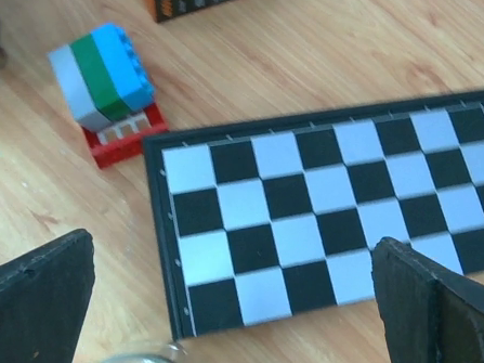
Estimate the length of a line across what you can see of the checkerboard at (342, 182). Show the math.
Actual size ≈ 15.6 cm
Edges: (329, 111), (365, 299)
Size in the image = √((365 - 329)² + (299 - 111)²) = 191 px
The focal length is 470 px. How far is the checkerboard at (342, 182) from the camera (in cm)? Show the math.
Depth = focal length × actual size / size in the image = 470 × 15.6 / 191 = 38.4 cm
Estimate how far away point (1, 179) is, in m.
0.382
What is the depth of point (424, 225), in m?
0.374
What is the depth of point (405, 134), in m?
0.397
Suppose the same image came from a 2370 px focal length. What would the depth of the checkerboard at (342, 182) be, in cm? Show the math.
Depth = focal length × actual size / size in the image = 2370 × 15.6 / 191 = 193.6 cm
